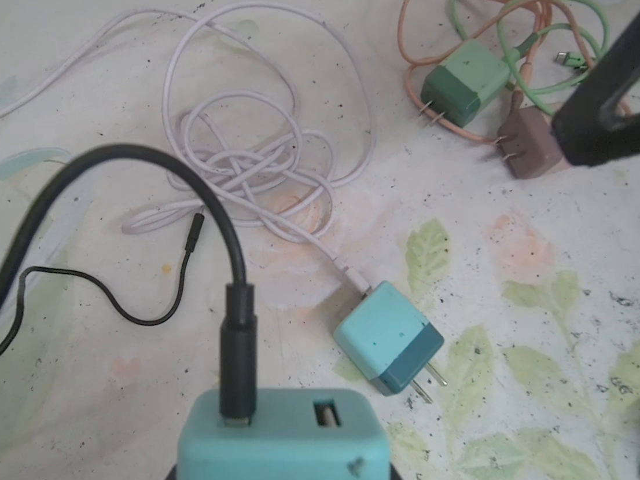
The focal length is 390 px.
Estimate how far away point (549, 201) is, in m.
0.272
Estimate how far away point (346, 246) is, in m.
0.255
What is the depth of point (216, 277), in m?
0.244
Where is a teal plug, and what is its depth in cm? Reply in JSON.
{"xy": [387, 336], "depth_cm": 20.6}
